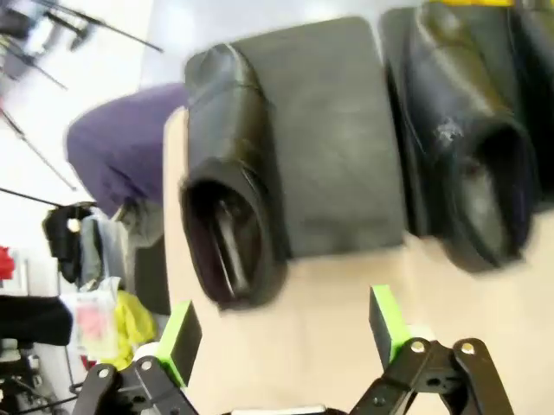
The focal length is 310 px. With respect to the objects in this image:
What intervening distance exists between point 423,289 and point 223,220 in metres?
0.246

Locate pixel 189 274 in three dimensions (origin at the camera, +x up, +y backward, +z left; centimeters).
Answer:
(-8.6, -41.6, 12.5)

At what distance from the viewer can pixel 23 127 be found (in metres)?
2.001

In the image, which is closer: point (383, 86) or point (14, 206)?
point (383, 86)

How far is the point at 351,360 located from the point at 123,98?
0.773 metres

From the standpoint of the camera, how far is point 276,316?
1.245ft

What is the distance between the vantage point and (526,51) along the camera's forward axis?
0.224 m

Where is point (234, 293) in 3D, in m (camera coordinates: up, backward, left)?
(-0.068, -0.255, 0.038)

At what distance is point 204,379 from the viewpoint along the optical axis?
1.278 ft

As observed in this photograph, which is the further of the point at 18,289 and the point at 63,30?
the point at 63,30

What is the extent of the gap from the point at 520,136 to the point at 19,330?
5.126ft

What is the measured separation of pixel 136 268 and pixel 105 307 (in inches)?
19.85

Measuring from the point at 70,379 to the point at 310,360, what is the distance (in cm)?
185.2

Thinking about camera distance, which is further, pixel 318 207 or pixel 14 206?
pixel 14 206

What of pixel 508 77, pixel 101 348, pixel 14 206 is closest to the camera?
pixel 508 77

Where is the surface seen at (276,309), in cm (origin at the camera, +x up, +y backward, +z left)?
(-12.2, -38.1, 0.4)

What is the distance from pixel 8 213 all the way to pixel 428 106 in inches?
116.03

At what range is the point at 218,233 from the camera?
0.269 m

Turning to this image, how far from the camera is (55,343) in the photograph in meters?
1.093

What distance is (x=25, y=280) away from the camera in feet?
5.581

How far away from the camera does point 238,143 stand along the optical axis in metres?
0.251

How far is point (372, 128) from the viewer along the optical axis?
0.949 feet

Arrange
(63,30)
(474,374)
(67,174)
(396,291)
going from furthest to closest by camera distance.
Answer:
(63,30), (67,174), (396,291), (474,374)
